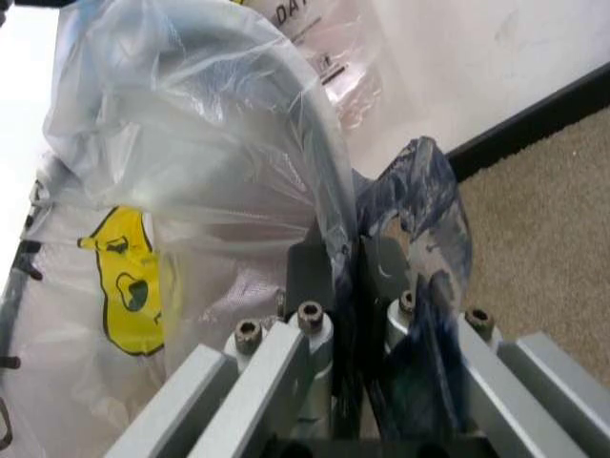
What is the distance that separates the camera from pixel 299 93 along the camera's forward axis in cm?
11.8

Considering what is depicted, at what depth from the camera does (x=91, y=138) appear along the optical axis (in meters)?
0.169

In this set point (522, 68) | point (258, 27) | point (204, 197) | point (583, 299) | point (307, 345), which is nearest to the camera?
point (307, 345)

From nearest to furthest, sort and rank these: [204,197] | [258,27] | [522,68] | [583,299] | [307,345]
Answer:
[307,345] → [258,27] → [204,197] → [583,299] → [522,68]

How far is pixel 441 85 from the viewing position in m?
0.435

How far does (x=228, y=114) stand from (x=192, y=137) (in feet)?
0.087

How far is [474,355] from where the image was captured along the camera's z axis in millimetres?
70

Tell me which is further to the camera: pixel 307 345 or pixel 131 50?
pixel 131 50

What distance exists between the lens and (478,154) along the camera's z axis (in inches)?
19.09

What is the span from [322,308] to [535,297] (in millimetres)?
401

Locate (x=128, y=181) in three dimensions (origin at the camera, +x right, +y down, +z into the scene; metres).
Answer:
(-0.099, -0.021, 0.175)

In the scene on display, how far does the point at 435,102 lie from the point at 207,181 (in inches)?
15.51

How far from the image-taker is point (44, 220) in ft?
0.609

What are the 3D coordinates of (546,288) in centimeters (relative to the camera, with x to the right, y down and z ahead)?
(29.7, 5.3, 37.0)

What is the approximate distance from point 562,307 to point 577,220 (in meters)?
0.099

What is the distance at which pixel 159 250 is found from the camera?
0.578 ft

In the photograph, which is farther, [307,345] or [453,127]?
[453,127]

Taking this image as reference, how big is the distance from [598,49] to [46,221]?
63.3cm

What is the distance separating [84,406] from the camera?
0.175m

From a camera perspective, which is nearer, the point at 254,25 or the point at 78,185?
the point at 254,25

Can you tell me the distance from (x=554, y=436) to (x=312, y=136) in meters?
0.089

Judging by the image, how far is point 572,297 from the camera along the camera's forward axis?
35.1cm

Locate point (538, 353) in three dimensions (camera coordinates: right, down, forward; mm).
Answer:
(54, 21, 70)
